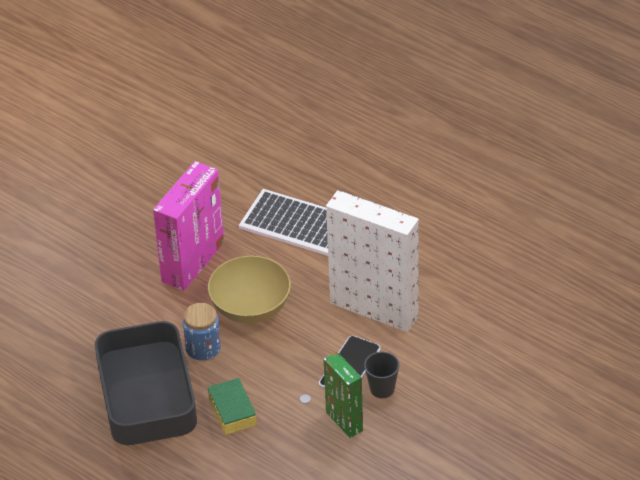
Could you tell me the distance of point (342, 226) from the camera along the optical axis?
5.04 metres

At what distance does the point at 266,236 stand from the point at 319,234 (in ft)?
0.41

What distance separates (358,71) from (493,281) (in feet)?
2.55

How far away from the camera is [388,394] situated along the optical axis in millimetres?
5038

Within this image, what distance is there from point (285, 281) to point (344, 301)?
13.9cm

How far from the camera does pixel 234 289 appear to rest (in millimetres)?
5268

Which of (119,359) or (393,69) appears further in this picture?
(393,69)

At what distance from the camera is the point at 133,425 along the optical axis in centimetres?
493.3

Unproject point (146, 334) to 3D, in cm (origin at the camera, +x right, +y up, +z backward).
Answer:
(-38.0, -20.7, -514.9)

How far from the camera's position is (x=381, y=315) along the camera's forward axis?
518.2cm

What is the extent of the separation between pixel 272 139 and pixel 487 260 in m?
0.65

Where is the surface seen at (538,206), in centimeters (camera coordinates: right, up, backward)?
(50.6, 7.8, -543.8)

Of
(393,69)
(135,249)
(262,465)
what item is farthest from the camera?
(393,69)

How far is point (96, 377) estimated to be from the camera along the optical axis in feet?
16.78

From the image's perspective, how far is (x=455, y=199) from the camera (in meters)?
5.46

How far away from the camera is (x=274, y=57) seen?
5833mm

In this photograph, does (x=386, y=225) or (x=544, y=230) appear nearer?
(x=386, y=225)
